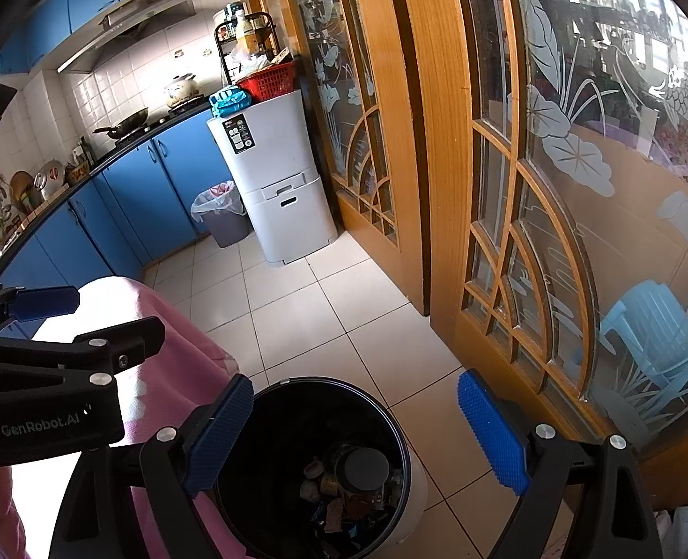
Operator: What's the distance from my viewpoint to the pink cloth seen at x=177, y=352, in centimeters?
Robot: The pink cloth seen at x=177, y=352 sits about 26 centimeters away.
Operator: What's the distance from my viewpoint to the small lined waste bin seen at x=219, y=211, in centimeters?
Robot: The small lined waste bin seen at x=219, y=211 sits about 136 centimeters away.
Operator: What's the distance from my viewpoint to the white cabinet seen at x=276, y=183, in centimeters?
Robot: The white cabinet seen at x=276, y=183 sits about 104 centimeters away.
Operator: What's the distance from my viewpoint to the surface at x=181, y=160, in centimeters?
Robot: The surface at x=181, y=160 sits about 130 centimeters away.
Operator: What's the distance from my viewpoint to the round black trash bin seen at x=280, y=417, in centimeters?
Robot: The round black trash bin seen at x=280, y=417 sits about 34 centimeters away.
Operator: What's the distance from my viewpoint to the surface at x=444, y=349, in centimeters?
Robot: The surface at x=444, y=349 sits about 79 centimeters away.
